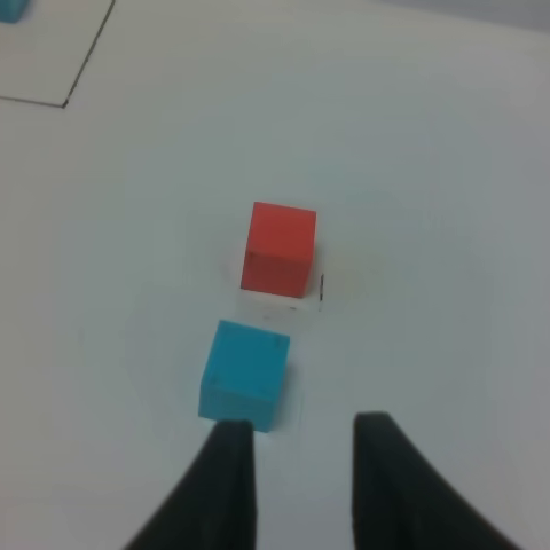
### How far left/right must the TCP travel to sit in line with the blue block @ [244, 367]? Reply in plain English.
For the blue block @ [244, 367]: 1.1 centimetres left.

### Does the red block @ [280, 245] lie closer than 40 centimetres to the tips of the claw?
Yes

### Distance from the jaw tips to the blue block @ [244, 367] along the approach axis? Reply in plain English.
Around 21.6 centimetres to go.

